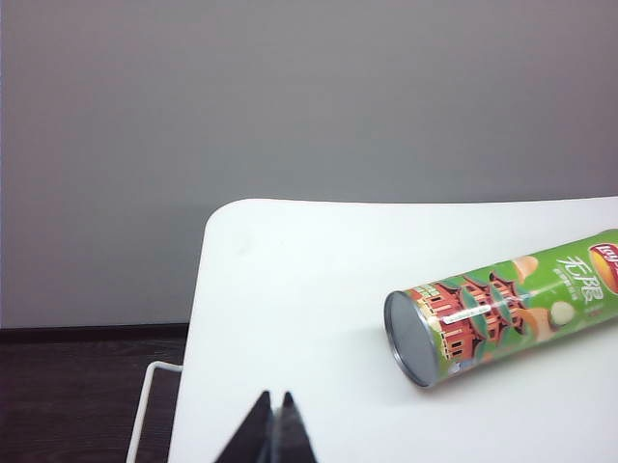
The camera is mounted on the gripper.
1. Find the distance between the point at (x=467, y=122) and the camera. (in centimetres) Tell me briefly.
Maybe 80.9 cm.
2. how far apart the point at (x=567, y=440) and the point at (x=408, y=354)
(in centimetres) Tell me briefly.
roughly 11.2 cm
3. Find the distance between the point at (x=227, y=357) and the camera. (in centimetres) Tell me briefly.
Somewhere near 33.0 cm.
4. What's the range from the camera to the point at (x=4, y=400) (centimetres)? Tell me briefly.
Its depth is about 105.2 cm.
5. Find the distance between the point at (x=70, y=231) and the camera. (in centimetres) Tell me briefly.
Depth: 93.0 cm.
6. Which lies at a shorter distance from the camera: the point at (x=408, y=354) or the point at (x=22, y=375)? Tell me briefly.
It looks like the point at (x=408, y=354) is nearer.
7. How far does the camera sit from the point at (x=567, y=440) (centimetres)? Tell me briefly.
It's 28.7 cm away.
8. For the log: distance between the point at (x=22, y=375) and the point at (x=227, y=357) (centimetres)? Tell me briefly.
The distance is about 106.1 cm.
